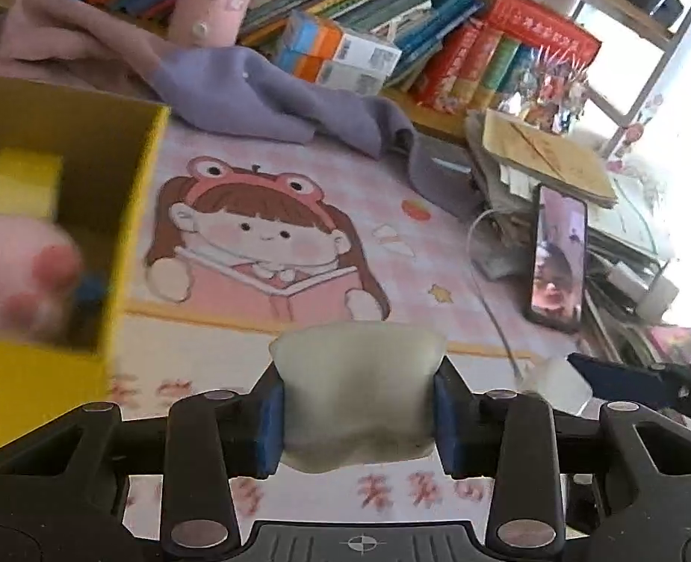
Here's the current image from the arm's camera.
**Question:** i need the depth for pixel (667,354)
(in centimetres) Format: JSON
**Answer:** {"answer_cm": 50.8}

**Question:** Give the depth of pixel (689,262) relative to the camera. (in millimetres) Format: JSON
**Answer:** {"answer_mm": 1047}

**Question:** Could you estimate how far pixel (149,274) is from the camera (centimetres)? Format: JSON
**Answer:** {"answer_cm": 39.1}

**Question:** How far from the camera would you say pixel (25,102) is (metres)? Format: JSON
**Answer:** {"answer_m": 0.312}

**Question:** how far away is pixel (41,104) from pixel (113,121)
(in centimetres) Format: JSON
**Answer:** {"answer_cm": 5.3}

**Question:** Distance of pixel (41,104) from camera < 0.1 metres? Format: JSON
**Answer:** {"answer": false}

